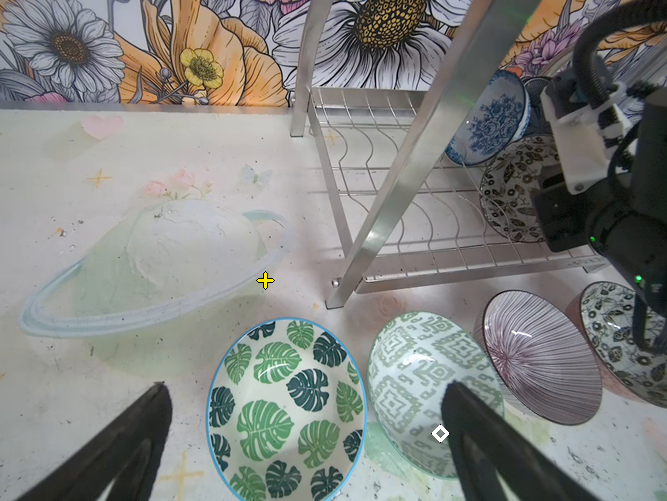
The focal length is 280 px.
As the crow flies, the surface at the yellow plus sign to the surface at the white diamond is 8.6 inches.
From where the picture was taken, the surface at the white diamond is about 10.7 inches away.
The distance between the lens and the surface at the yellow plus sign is 12.4 inches.
